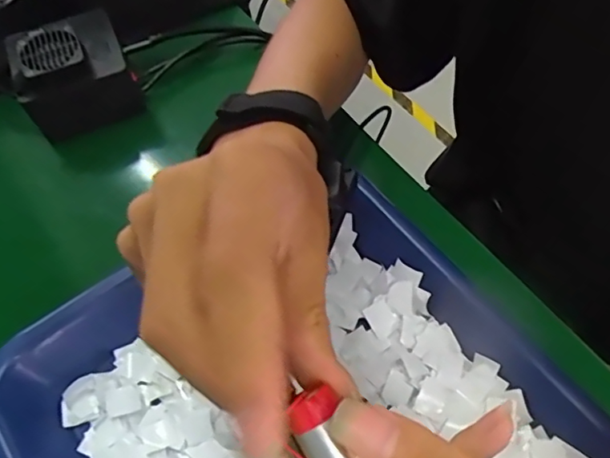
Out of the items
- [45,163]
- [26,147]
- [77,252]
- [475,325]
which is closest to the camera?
[475,325]

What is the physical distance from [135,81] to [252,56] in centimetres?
10.7

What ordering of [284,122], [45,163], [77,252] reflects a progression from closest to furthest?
[284,122], [45,163], [77,252]

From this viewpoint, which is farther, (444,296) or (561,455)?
(444,296)

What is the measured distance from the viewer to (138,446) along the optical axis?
11.47 inches

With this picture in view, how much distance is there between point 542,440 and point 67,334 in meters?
0.266

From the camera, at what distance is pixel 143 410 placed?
0.300m

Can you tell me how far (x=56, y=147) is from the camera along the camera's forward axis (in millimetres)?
421

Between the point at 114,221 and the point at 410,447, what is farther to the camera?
the point at 114,221

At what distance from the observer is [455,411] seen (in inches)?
11.15

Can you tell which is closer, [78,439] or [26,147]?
[78,439]

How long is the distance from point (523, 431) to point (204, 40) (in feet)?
1.201

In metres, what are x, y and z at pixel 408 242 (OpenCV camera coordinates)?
(0.062, 0.008, 0.314)

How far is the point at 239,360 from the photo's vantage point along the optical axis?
5.07 inches

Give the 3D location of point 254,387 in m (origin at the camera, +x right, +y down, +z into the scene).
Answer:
(-0.012, 0.038, 0.127)

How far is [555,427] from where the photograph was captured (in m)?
0.271

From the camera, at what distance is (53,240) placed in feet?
1.486

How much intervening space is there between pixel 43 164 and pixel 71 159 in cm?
2.0

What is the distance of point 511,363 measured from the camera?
0.940 ft

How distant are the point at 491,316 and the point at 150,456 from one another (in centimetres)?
20.2

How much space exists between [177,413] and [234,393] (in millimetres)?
192

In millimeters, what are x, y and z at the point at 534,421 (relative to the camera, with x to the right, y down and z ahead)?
(122, 102, 277)

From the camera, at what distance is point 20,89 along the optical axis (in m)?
0.373
